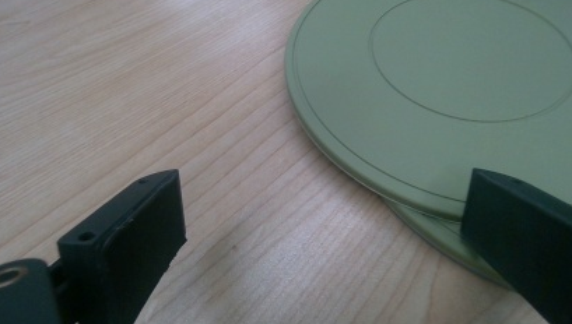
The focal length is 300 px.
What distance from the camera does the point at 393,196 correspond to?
10.7 cm

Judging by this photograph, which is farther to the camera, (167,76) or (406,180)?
(167,76)

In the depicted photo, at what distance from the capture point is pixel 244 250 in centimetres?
11.2

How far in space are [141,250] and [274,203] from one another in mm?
58

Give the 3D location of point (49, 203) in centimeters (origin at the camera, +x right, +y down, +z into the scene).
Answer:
(-10.1, 1.8, 13.0)

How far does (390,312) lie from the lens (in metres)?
0.097

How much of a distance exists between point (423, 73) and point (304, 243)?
82 millimetres

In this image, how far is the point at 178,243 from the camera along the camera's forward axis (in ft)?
0.282

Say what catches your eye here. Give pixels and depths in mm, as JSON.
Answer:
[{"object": "bare light wooden counter", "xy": [167, 101], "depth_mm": 154}]

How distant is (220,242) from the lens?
114mm

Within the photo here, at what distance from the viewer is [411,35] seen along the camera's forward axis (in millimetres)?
143

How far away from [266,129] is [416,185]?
7.0 cm

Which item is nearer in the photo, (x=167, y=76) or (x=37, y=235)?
(x=37, y=235)

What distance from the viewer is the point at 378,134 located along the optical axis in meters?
0.117

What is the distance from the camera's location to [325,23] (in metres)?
0.149

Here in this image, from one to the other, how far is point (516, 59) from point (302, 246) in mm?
115

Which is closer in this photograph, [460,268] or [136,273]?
[136,273]

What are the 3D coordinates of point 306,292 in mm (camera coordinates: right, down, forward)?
(7, 44, 102)
